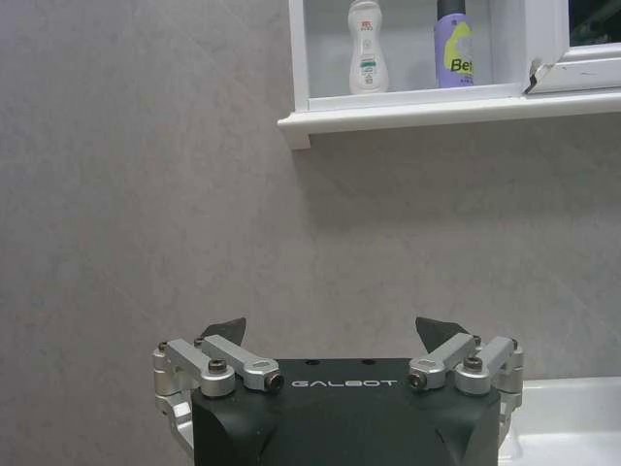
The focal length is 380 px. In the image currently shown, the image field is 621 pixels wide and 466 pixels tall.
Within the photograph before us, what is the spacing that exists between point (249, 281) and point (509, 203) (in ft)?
1.322

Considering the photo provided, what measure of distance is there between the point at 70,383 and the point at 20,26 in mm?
553

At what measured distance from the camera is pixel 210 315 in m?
0.587

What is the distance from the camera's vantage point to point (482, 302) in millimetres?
566

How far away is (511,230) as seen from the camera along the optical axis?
1.832 ft

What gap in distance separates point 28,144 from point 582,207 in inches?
32.85

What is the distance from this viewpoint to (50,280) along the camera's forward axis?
589 mm

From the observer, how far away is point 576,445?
0.511m

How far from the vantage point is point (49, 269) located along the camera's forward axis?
1.928 feet

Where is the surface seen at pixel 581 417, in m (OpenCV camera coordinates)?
(0.382, 0.253, 0.534)

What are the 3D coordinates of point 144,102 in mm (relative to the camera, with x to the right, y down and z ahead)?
(-252, -206, 574)

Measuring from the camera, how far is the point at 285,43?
0.559 meters

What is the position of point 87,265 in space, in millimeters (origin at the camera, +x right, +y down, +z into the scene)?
(-344, 41, 586)

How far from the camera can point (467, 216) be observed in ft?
1.842

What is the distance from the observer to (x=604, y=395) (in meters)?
0.535

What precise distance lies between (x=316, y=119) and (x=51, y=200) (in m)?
0.434

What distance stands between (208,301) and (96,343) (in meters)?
0.188

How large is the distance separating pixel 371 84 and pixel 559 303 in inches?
16.48
